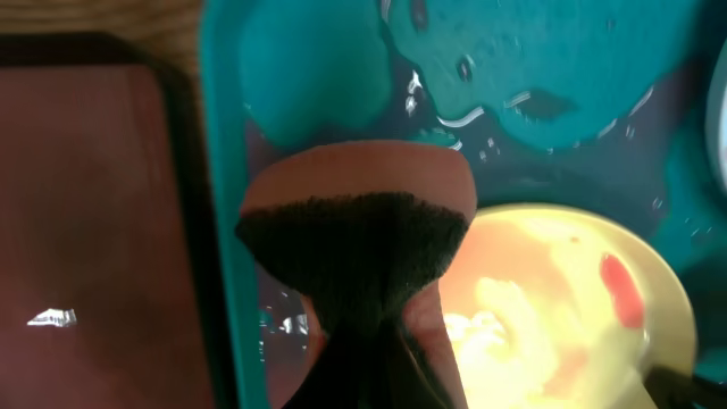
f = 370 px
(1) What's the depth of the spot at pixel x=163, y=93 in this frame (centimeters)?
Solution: 19.1 centimeters.
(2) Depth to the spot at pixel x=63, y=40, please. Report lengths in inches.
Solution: 7.4 inches.
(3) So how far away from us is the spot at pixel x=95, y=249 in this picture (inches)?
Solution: 8.6 inches.
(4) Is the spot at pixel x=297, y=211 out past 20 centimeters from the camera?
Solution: No.
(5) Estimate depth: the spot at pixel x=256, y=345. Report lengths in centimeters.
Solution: 22.9 centimeters.
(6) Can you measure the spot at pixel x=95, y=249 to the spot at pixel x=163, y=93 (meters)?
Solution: 0.105 meters.
